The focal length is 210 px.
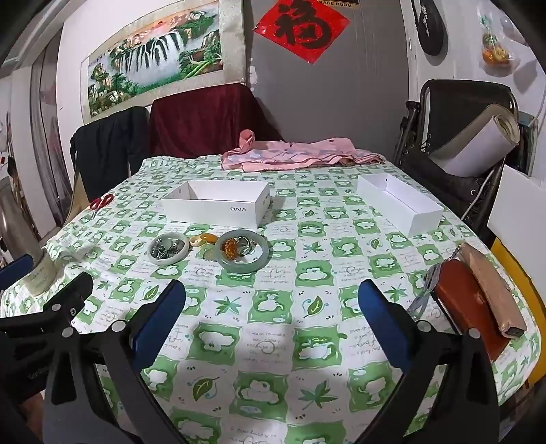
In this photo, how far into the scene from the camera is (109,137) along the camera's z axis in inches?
30.79

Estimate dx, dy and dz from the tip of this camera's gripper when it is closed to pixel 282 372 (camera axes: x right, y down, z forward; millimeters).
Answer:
(9, 87, 14)

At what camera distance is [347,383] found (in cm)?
12.8

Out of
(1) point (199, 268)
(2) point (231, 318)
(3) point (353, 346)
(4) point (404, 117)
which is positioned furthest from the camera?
(4) point (404, 117)

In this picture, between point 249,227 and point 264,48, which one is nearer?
point 249,227

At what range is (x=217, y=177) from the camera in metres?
0.555

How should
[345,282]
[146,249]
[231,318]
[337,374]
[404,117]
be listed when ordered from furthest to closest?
[404,117]
[146,249]
[345,282]
[231,318]
[337,374]

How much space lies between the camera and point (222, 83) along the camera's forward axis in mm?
776

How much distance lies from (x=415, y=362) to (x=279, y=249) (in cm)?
24.3

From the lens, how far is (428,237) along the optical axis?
0.283m

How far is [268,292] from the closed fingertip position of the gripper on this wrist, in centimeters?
10.1

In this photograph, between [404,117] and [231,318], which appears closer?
[231,318]

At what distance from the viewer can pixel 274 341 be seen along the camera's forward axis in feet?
0.560

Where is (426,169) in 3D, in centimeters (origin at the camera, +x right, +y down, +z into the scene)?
(52.3, -18.5, 55.0)

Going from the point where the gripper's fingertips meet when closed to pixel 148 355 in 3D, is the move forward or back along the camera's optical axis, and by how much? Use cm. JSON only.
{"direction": "back", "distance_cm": 6.9}

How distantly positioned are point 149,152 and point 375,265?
967mm

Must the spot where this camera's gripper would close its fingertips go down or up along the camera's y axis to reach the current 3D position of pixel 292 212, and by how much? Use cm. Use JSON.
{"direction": "up", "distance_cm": 5.6}

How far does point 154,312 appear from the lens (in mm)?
72

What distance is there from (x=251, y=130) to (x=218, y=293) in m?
0.670

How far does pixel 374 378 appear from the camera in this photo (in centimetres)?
12.5

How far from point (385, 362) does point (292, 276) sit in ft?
0.476

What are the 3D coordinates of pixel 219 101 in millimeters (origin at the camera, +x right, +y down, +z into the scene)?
(-193, -460, 677)

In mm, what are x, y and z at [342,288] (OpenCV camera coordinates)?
(80, 72, 220)

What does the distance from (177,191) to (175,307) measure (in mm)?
353

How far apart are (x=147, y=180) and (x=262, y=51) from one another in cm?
75.2

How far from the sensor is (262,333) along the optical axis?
0.179 metres

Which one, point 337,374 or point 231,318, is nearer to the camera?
point 337,374
